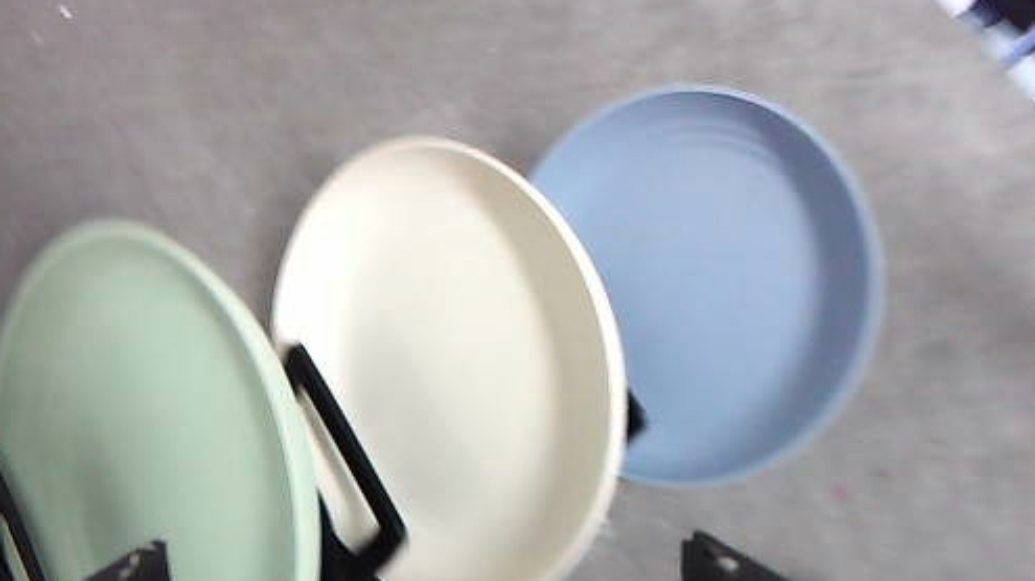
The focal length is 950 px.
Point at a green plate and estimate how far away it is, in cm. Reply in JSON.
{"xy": [145, 416], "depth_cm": 37.9}
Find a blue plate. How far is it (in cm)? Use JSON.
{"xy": [720, 218], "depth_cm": 47.8}
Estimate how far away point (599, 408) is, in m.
0.36
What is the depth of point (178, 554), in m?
0.37
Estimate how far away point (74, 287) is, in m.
0.38
